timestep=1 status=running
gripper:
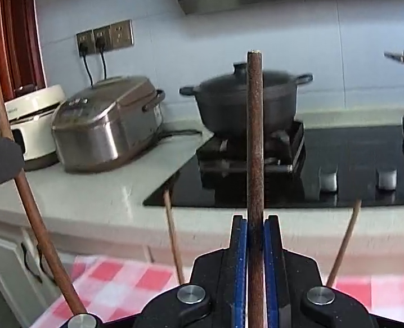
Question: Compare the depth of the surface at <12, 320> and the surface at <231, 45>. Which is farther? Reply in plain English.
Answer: That's the surface at <12, 320>.

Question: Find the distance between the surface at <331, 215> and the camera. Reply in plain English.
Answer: About 0.508 m.

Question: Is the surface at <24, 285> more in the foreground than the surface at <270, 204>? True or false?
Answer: False

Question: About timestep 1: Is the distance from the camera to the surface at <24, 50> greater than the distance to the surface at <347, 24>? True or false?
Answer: True

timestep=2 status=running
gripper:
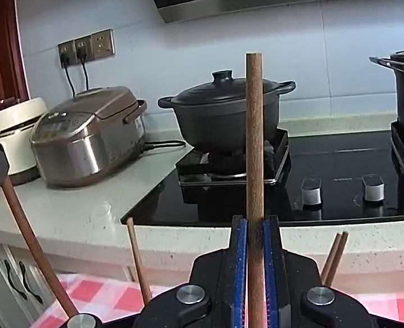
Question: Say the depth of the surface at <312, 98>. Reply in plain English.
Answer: The depth is 0.946 m.

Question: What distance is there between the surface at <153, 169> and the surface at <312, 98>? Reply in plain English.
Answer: Somewhere around 0.484 m.

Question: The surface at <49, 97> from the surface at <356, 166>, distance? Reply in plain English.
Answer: Straight line: 1.155 m.

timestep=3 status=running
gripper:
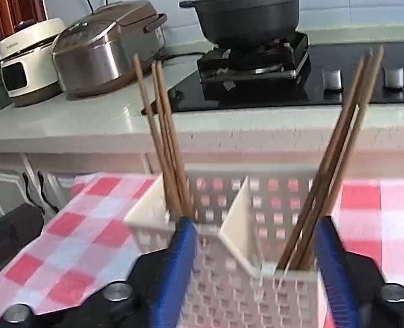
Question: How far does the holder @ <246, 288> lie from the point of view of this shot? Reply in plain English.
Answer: Somewhere near 0.252 m.

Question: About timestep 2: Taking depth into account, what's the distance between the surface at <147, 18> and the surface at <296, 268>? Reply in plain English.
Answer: 1.075 m

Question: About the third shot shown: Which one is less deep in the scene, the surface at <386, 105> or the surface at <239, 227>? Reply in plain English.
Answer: Going with the surface at <239, 227>.

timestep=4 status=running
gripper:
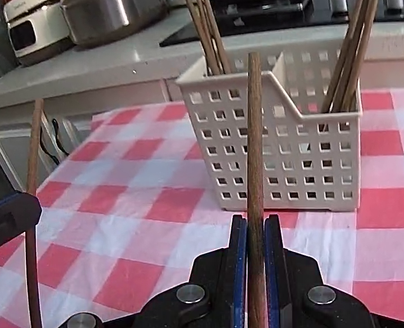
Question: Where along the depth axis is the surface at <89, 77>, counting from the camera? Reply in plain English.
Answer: The depth is 0.670 m.

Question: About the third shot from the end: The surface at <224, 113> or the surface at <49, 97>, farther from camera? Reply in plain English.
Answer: The surface at <49, 97> lies farther out.

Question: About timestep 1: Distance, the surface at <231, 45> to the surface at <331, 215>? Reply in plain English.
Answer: It comes to 0.684 m.

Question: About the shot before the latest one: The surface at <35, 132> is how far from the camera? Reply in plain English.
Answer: Approximately 0.737 m.

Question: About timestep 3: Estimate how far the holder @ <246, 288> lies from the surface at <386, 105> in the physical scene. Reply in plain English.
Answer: Around 0.364 m.

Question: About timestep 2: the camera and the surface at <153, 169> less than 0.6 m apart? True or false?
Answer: False

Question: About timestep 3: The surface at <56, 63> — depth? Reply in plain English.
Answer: 0.849 m.

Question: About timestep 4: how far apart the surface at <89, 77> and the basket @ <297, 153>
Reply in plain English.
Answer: Around 0.523 m, point to point.

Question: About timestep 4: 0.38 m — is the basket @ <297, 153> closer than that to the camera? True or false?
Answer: True

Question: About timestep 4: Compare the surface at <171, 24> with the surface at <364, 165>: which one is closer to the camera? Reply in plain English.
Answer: The surface at <364, 165> is closer to the camera.

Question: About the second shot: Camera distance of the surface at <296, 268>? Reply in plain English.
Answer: About 0.092 m.

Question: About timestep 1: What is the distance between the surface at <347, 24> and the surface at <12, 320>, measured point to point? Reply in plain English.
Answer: roughly 1.978 m

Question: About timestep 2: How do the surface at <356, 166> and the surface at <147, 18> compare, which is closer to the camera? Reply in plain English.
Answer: the surface at <356, 166>

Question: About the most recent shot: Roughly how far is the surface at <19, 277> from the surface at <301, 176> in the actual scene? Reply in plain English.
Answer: Estimated: 0.335 m.

